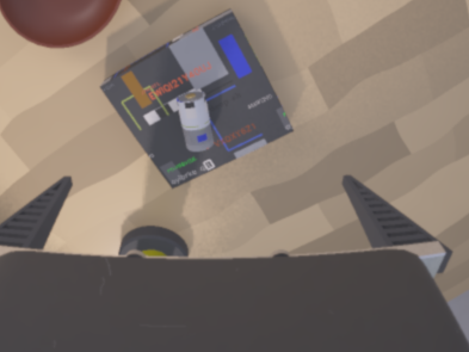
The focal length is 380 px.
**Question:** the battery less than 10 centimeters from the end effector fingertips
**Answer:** No

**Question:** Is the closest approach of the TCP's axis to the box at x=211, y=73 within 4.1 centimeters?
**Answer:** Yes

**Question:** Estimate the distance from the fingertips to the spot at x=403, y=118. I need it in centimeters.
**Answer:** 33.4 centimeters

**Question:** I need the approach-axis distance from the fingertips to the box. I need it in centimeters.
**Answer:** 21.3 centimeters

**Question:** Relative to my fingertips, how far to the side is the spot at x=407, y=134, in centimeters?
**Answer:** Right by 23.2 centimeters

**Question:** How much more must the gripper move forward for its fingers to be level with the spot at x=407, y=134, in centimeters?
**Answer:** 23.9 centimeters

